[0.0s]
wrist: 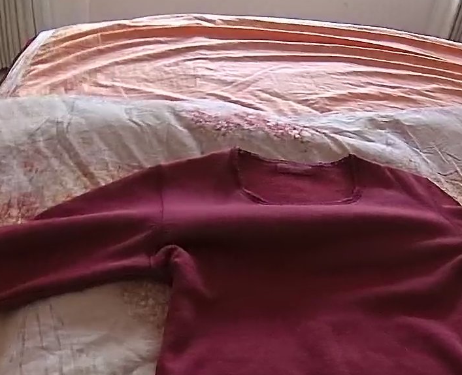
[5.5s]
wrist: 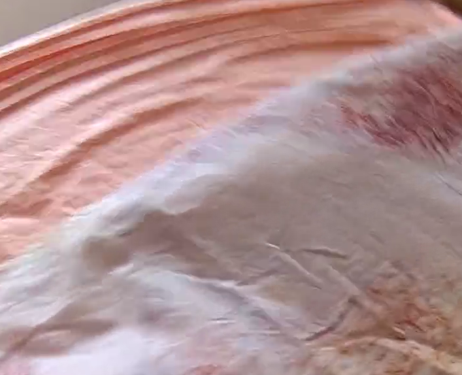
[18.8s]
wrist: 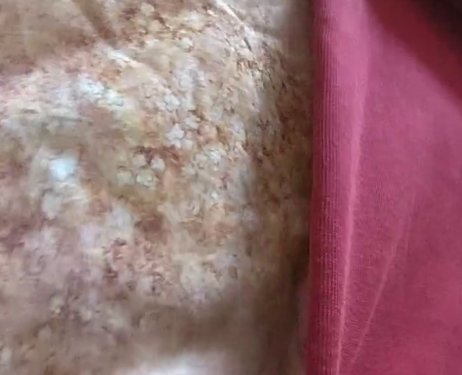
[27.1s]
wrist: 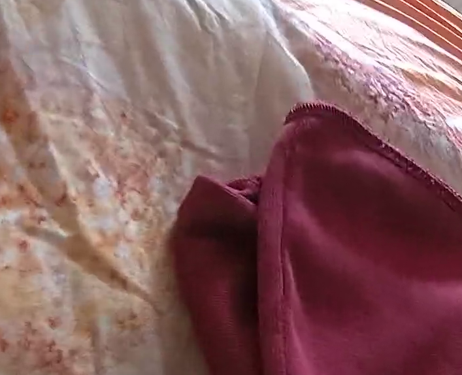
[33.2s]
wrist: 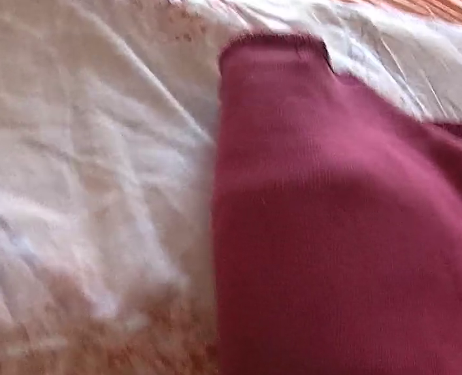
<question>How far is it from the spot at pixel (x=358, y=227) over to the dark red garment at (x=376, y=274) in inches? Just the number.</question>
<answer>0.8</answer>
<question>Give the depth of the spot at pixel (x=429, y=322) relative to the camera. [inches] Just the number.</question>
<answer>6.5</answer>
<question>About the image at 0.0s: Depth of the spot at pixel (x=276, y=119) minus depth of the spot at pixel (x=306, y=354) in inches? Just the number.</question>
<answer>11.7</answer>
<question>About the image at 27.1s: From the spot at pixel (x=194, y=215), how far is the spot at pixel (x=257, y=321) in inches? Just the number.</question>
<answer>1.9</answer>
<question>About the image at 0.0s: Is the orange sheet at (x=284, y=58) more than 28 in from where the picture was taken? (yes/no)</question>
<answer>yes</answer>
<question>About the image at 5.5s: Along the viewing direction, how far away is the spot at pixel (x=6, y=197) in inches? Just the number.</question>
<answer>22.5</answer>
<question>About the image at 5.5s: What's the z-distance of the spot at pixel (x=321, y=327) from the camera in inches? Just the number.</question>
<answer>11.0</answer>
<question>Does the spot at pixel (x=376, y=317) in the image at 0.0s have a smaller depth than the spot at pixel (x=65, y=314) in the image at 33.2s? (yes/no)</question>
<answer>no</answer>
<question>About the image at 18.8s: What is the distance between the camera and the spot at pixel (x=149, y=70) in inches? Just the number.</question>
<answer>7.1</answer>
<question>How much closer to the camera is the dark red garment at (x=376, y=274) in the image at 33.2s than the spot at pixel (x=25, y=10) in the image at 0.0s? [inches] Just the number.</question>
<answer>80.8</answer>
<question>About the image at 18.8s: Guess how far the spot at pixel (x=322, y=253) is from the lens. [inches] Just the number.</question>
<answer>6.8</answer>
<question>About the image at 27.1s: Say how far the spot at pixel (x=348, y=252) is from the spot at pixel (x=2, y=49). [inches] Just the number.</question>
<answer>6.5</answer>
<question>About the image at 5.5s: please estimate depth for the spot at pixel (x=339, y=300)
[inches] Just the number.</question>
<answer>11.7</answer>
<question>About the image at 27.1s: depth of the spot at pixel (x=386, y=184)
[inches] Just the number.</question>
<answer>8.5</answer>
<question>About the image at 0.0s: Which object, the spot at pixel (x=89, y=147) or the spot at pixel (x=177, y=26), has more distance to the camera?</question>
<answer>spot at pixel (x=177, y=26)</answer>
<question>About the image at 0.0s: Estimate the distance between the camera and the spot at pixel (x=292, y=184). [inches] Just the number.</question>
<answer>25.7</answer>
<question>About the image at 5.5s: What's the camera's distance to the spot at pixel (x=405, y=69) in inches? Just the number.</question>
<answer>17.8</answer>
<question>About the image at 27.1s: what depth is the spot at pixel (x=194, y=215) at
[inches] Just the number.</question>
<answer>7.2</answer>
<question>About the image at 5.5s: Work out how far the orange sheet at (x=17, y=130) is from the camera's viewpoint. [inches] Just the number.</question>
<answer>27.7</answer>
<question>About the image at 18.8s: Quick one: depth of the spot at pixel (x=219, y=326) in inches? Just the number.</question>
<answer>6.6</answer>
